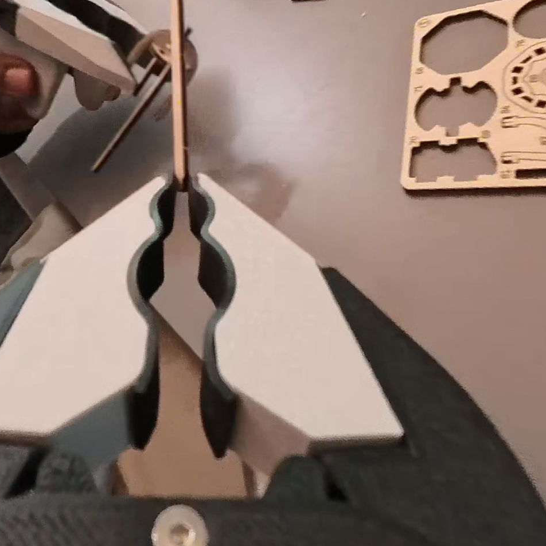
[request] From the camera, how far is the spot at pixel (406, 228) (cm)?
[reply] 19.6 centimetres
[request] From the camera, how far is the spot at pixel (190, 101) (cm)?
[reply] 26.6 centimetres
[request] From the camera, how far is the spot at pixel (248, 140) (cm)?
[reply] 24.0 centimetres
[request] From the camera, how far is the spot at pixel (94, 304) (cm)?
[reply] 8.1 centimetres
